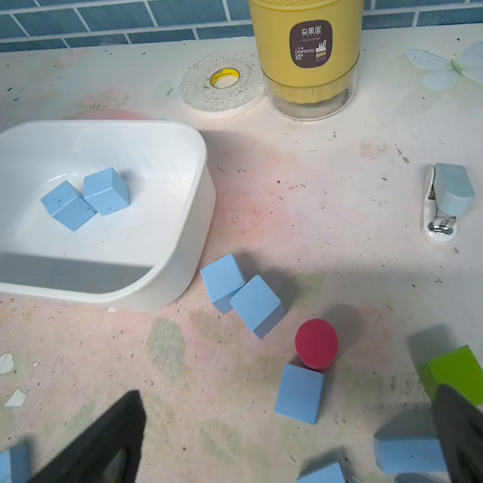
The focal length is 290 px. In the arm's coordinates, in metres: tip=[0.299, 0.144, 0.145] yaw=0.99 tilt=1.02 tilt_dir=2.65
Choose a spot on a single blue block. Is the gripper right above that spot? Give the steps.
Single blue block: pixel (299, 395)
Going straight down, the gripper lands at: (310, 414)
Error right in the image ≈ -0.006 m
Error up in the image ≈ 0.011 m
Image right, in the arm's axes = (cos(yaw), sin(yaw)) = (cos(0.99), sin(0.99)) = (0.549, 0.836)
Image up, in the arm's axes = (-sin(yaw), cos(yaw)) = (-0.836, 0.549)
Move = error right * image right + error up * image up = -0.006 * (0.549, 0.836) + 0.011 * (-0.836, 0.549) = (-0.012, 0.001) m
Target = tip + move = (0.299, 0.144) + (-0.012, 0.001) = (0.287, 0.145) m
Length of the move = sqrt((-0.012)^2 + 0.001^2) = 0.012 m
Lined up (within 0.02 m)? 0.012 < 0.02, so yes
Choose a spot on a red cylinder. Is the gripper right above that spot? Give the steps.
Red cylinder: pixel (315, 344)
Going straight down, the gripper lands at: (310, 414)
Error right in the image ≈ 0.007 m
Error up in the image ≈ 0.038 m
Image right, in the arm's axes = (cos(yaw), sin(yaw)) = (cos(0.99), sin(0.99)) = (0.549, 0.836)
Image up, in the arm's axes = (-sin(yaw), cos(yaw)) = (-0.836, 0.549)
Move = error right * image right + error up * image up = 0.007 * (0.549, 0.836) + 0.038 * (-0.836, 0.549) = (-0.028, 0.027) m
Target = tip + move = (0.299, 0.144) + (-0.028, 0.027) = (0.271, 0.171) m
Length of the move = sqrt((-0.028)^2 + 0.027^2) = 0.039 m
Lined up (within 0.02 m)? 0.039 >= 0.02, so no
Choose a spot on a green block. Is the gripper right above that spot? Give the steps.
Green block: pixel (461, 375)
Going straight down, the gripper lands at: (310, 414)
Error right in the image ≈ 0.096 m
Error up in the image ≈ 0.020 m
Image right, in the arm's axes = (cos(yaw), sin(yaw)) = (cos(0.99), sin(0.99)) = (0.549, 0.836)
Image up, in the arm's axes = (-sin(yaw), cos(yaw)) = (-0.836, 0.549)
Move = error right * image right + error up * image up = 0.096 * (0.549, 0.836) + 0.020 * (-0.836, 0.549) = (0.036, 0.091) m
Target = tip + move = (0.299, 0.144) + (0.036, 0.091) = (0.335, 0.235) m
Length of the move = sqrt(0.036^2 + 0.091^2) = 0.098 m
Lined up (within 0.02 m)? 0.098 >= 0.02, so no
